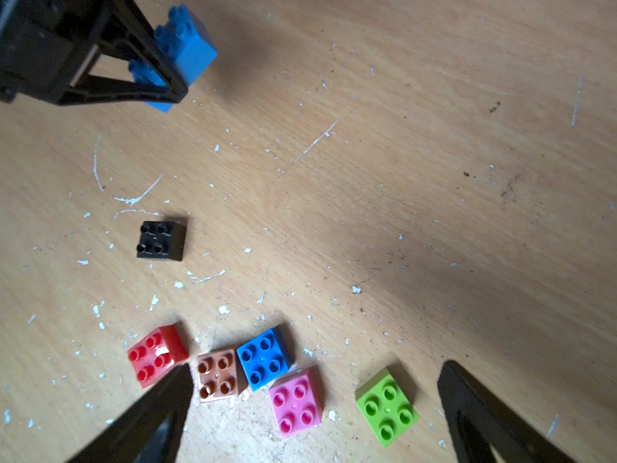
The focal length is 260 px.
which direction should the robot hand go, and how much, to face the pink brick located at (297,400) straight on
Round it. For the TCP to aim directly at the pink brick located at (297,400), the required in-plane correction is 1 centimetre to the left and 10 centimetres down.
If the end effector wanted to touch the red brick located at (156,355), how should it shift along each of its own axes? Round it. The TCP reaches the red brick located at (156,355) after a tool-frame translation of 12 centimetres left, 9 centimetres down and 8 centimetres forward.
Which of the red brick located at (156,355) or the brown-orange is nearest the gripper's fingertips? Of the red brick located at (156,355) and the brown-orange, the manipulator's fingertips sit nearer to the brown-orange.
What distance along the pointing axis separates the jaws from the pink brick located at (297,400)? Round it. Moving straight along its axis, the tool tip reaches the level of the pink brick located at (297,400) after 5 centimetres.
